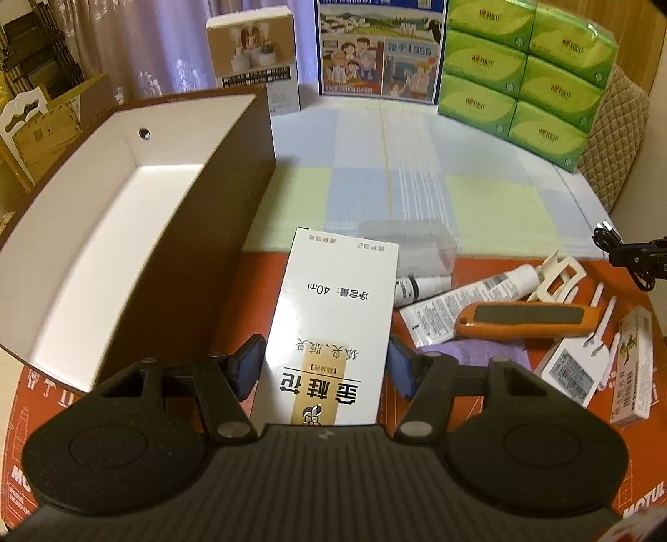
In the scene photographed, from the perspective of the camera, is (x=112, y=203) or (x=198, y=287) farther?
(x=112, y=203)

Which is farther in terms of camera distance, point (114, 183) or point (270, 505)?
point (114, 183)

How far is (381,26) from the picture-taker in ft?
1.319

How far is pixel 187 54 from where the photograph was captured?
1.156 metres

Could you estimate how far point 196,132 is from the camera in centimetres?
36.3

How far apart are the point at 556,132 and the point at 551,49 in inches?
5.44

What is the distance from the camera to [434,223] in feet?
1.074

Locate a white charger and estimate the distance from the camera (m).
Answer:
(579, 367), 0.184 m

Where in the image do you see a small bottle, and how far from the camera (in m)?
(420, 288), 0.262 m

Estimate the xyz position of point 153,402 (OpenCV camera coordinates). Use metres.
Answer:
(-0.043, 0.034, 0.063)

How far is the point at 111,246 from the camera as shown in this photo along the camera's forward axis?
324 mm

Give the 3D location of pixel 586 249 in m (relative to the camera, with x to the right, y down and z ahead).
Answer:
(0.335, -0.019, 0.296)

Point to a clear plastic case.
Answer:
(420, 246)

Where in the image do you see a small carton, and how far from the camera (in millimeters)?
(254,54), 391 millimeters

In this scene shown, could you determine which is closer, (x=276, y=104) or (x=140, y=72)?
(x=276, y=104)

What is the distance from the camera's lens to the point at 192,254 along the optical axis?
20.9 centimetres

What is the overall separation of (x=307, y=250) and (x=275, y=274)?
143 millimetres

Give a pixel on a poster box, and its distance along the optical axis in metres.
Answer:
(374, 50), 0.443 metres

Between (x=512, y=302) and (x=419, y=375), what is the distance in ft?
0.654

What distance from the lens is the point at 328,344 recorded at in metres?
0.140

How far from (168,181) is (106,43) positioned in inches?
58.77

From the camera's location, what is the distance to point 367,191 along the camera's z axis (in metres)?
0.363

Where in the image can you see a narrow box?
(633, 375)
